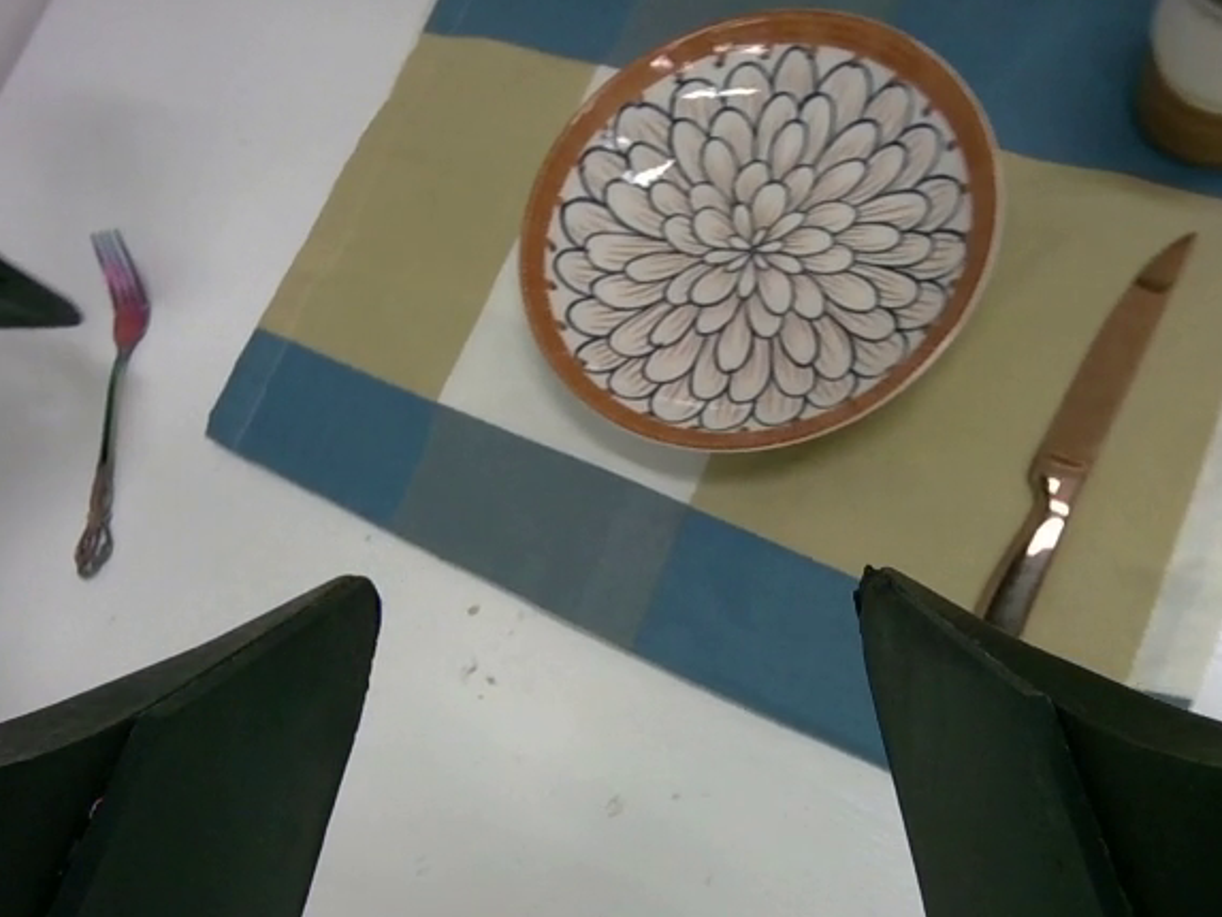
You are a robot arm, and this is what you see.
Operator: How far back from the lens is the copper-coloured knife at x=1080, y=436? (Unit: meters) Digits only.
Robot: 0.322
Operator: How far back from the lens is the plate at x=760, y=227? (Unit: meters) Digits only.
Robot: 0.380
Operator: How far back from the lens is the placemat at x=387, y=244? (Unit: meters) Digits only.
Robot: 0.448
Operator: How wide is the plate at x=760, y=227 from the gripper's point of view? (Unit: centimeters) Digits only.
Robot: 20.2
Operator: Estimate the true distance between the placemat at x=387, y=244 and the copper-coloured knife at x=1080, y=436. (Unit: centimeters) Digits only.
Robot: 34.7
